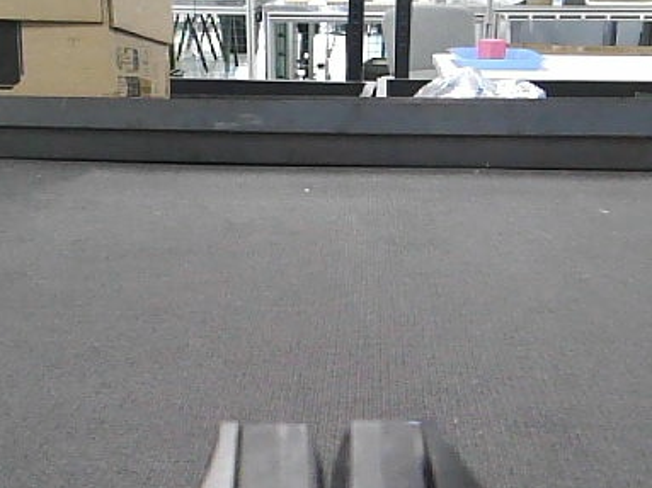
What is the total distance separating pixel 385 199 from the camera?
2.976ft

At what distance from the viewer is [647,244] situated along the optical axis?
759 mm

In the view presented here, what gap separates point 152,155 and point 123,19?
21.4cm

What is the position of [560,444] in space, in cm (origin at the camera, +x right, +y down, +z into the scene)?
(12.3, 10.5, 44.2)

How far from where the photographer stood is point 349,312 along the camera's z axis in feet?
2.02

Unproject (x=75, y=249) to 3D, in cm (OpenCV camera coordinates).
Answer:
(-22.5, 0.5, 76.0)

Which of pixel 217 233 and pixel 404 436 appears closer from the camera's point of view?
pixel 404 436

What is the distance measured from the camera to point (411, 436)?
0.356 ft

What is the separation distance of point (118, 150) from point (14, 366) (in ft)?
1.84

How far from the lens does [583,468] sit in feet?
1.38

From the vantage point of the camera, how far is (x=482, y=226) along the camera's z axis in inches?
32.02

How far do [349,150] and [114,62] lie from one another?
0.34 meters

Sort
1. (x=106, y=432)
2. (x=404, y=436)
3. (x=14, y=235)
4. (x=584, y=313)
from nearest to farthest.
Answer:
(x=404, y=436)
(x=106, y=432)
(x=584, y=313)
(x=14, y=235)

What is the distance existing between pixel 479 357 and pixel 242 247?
28.9 centimetres

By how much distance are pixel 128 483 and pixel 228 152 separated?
67.4cm

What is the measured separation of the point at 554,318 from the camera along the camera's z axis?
60.2cm

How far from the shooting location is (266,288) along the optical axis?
66.7 cm

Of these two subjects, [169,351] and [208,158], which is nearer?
[169,351]

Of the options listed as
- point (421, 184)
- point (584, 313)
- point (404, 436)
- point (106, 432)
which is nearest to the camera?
point (404, 436)

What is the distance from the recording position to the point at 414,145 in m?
1.03

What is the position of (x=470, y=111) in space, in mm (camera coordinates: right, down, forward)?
(173, -159, 1011)

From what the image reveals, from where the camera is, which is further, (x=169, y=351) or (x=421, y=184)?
(x=421, y=184)

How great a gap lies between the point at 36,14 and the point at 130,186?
0.28m
